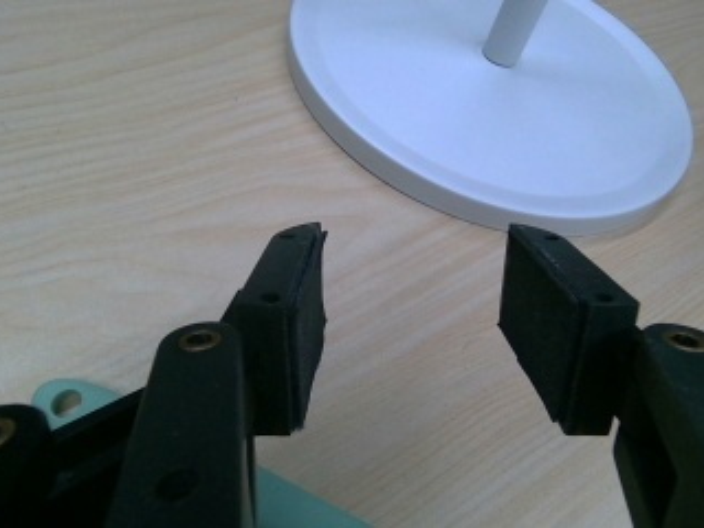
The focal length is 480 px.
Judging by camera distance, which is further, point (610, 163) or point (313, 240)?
point (610, 163)

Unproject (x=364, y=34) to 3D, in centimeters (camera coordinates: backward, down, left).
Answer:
(-22.6, -10.9, -0.6)

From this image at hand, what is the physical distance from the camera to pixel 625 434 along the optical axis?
72 mm

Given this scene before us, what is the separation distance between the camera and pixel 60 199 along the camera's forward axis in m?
0.17

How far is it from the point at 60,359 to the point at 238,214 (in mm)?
70

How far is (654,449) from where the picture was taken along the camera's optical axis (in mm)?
67

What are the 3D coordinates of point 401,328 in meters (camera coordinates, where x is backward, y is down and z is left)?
(-0.159, 0.022, -0.017)

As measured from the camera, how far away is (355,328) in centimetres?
15.6

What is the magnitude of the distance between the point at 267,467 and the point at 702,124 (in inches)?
11.34

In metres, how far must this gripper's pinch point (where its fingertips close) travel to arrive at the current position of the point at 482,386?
0.06

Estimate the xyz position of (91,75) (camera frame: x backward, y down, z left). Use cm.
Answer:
(-19.8, -7.6, 10.5)

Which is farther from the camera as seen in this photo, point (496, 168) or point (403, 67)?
point (403, 67)

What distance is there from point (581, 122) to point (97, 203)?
208 millimetres

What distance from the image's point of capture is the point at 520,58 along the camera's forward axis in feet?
0.79

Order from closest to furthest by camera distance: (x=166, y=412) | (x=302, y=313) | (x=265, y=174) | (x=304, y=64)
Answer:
(x=166, y=412) → (x=302, y=313) → (x=265, y=174) → (x=304, y=64)

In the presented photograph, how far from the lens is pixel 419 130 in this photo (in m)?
0.20

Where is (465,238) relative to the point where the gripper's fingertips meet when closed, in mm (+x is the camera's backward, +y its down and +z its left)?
(-73, -12, -27)

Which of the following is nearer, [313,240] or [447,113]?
[313,240]

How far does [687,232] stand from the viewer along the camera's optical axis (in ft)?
0.68

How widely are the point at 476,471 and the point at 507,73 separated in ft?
0.61

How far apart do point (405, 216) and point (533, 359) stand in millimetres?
100

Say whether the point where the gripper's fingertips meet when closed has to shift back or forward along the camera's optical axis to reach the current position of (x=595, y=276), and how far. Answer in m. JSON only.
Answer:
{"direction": "back", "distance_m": 0.029}

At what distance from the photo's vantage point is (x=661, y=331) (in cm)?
7.1

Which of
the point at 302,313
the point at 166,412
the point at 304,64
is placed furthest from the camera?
the point at 304,64

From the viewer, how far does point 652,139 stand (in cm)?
22.2

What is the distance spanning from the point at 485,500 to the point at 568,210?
114 mm

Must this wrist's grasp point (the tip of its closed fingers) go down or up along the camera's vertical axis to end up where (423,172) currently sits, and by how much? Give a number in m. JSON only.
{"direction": "up", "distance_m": 0.037}
